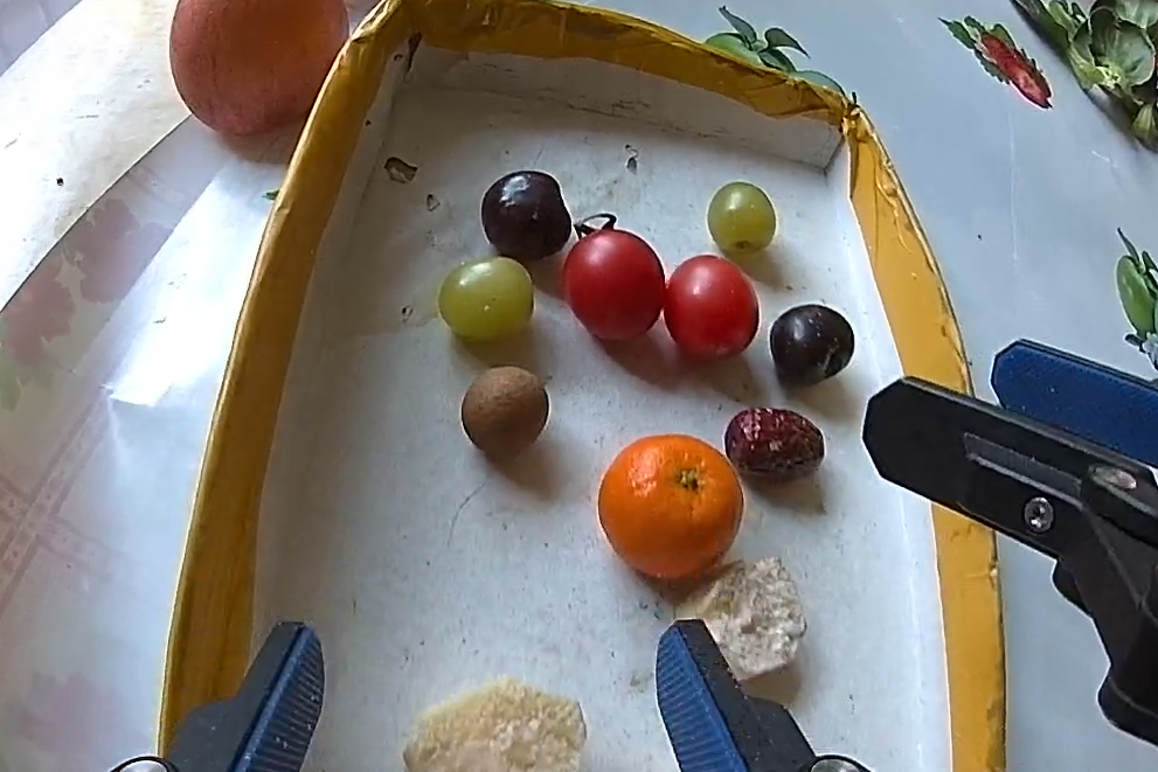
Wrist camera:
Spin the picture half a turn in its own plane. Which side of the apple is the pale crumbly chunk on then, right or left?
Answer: Left
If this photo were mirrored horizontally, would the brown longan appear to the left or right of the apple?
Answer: Left
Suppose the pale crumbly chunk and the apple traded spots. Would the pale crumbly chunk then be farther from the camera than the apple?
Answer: Yes
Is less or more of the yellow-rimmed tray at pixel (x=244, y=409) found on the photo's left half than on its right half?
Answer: More
